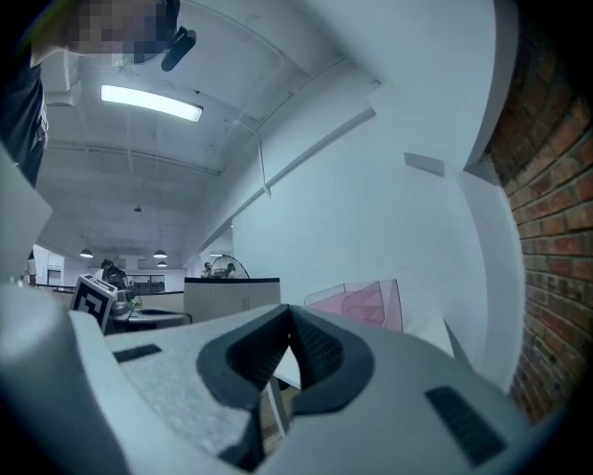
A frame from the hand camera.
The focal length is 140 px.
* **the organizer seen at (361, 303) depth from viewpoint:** 51.9 cm
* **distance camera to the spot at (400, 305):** 53.7 cm
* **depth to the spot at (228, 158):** 231.3 cm
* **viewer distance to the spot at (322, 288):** 101.9 cm
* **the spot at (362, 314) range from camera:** 50.6 cm
